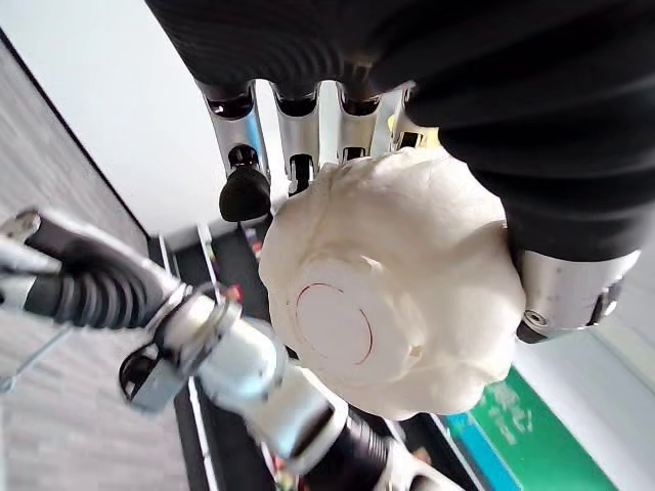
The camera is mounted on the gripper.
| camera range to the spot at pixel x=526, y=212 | 0.069 m |
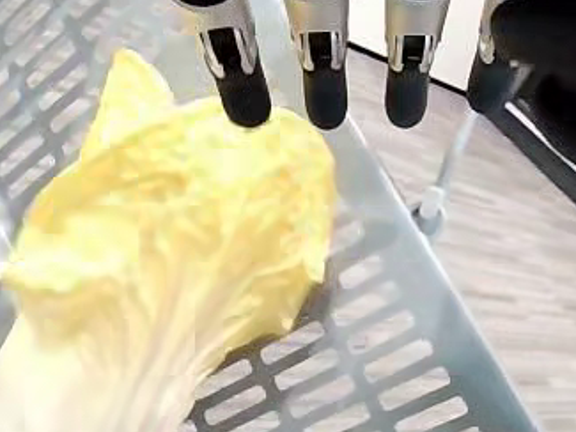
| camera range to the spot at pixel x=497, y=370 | 0.210 m |
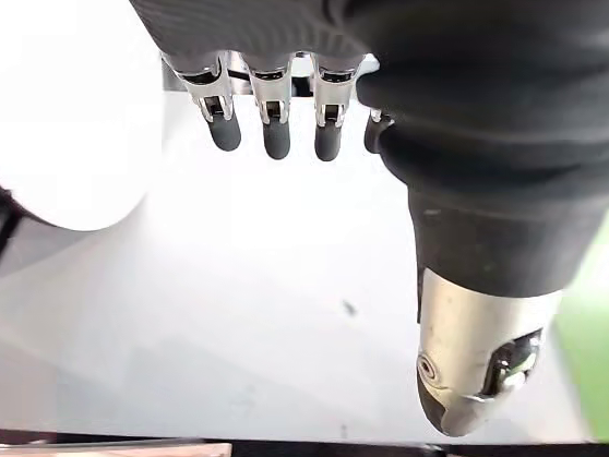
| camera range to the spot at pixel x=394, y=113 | 0.071 m |
